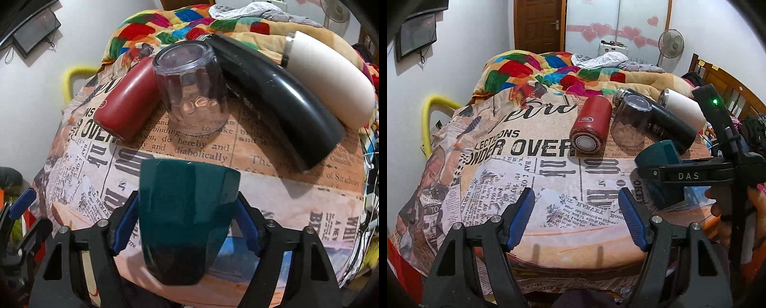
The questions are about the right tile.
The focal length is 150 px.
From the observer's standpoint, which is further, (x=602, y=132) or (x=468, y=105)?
(x=468, y=105)

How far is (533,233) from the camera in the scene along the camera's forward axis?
0.167 meters

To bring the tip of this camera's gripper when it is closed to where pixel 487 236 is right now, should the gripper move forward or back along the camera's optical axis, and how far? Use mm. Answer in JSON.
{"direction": "back", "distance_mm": 75}

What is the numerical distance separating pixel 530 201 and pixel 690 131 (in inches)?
11.97

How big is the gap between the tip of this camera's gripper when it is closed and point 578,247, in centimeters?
9.1

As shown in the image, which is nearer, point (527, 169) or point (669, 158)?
point (669, 158)

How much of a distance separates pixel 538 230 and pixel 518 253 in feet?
0.147

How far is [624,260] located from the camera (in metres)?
0.148

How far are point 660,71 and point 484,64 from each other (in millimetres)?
1993

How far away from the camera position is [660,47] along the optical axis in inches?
47.43

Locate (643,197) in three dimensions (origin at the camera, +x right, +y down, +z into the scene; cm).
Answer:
(10.5, 7.1, 20.5)

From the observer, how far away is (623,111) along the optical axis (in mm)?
243

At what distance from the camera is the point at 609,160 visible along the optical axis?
0.822 feet

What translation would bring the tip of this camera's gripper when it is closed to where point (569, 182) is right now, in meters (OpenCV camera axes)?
(-0.012, 0.011, 0.089)

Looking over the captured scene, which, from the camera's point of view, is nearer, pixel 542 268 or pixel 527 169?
pixel 542 268

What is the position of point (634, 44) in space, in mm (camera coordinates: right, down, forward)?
(833, -1593, 1573)

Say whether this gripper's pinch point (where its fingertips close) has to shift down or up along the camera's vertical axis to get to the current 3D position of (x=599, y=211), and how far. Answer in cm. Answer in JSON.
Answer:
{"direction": "down", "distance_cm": 4.7}

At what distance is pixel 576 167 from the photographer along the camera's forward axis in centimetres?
23.8

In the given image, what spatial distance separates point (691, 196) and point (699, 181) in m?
0.158

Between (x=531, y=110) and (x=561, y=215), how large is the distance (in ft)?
0.879

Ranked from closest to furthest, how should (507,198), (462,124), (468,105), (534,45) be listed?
(507,198), (462,124), (468,105), (534,45)

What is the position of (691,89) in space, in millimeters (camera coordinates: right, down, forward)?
(639, -350, 566)

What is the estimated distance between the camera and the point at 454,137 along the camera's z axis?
33.6 centimetres

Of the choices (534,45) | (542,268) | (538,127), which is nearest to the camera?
(542,268)

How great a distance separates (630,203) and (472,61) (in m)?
1.945

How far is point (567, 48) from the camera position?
1694 millimetres

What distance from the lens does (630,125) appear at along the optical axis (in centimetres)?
24.3
